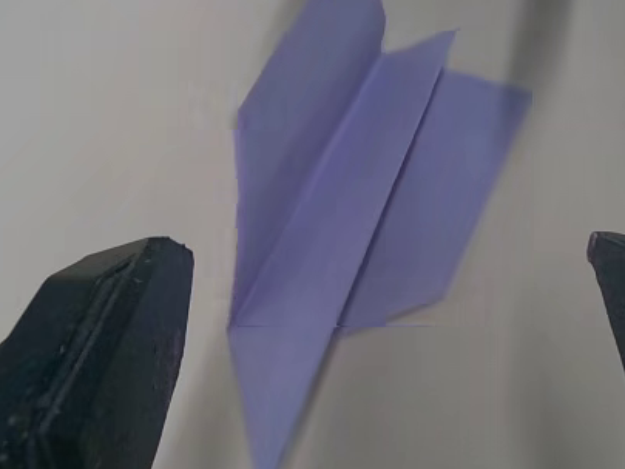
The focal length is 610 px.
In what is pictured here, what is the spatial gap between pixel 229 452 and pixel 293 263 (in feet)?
0.18

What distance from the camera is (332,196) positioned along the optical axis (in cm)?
18.8

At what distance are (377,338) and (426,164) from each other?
58 millimetres

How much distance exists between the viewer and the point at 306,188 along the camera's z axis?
0.19 meters

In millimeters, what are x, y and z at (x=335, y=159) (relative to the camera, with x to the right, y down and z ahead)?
(8, -24, 197)

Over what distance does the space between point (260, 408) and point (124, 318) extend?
0.10 m

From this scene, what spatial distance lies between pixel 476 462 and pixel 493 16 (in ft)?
0.52

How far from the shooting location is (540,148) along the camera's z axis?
0.18 metres

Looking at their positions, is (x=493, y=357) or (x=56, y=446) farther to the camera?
(x=493, y=357)

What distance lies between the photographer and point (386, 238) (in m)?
0.18

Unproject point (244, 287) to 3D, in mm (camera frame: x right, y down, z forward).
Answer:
(-20, 15, 181)

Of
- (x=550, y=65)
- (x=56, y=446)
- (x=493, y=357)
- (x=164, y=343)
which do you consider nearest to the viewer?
(x=56, y=446)

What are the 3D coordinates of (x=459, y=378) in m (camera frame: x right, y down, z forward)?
(0.037, 0.036, 0.154)

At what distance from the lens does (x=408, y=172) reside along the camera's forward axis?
188 millimetres

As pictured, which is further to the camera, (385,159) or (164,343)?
(385,159)

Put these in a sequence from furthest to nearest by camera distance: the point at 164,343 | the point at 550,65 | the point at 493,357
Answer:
1. the point at 550,65
2. the point at 493,357
3. the point at 164,343

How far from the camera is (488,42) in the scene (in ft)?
0.70

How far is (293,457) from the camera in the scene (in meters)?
0.15

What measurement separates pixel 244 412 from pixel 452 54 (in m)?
0.14

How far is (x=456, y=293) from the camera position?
6.53 inches

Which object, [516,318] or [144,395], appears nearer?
[144,395]

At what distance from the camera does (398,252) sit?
0.577 ft

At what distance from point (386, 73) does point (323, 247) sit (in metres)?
0.07
